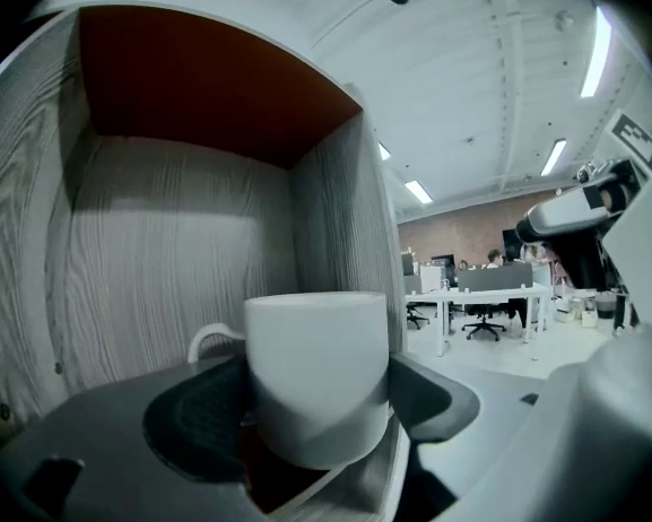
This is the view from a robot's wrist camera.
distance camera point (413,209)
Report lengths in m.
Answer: 4.989 m
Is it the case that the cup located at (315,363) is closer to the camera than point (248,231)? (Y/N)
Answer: Y
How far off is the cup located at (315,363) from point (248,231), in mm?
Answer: 156 mm
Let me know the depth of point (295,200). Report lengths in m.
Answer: 0.219 m
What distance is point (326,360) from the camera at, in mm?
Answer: 73 mm
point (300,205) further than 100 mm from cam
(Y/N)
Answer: Y
